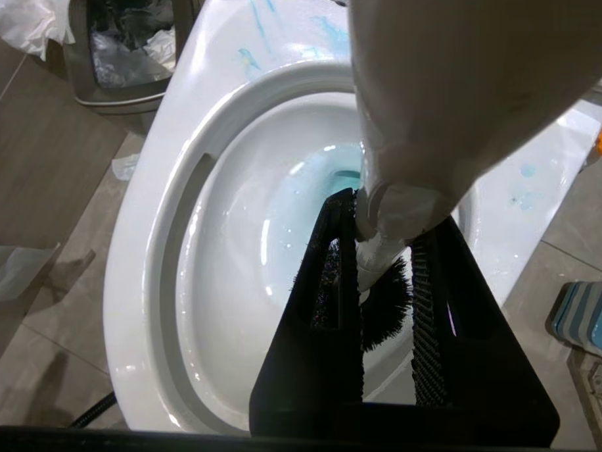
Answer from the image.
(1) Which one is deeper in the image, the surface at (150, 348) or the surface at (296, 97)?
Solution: surface at (296, 97)
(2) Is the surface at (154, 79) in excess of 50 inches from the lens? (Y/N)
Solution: N
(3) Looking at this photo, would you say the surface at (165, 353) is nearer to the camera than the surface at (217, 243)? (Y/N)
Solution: Y
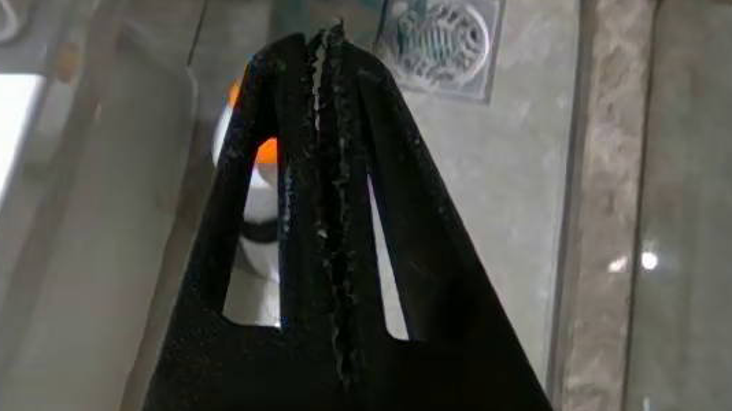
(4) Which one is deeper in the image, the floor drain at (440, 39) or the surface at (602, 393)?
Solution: floor drain at (440, 39)
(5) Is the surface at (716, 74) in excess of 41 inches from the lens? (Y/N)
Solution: N
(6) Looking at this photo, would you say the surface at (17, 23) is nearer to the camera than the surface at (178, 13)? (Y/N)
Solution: Y
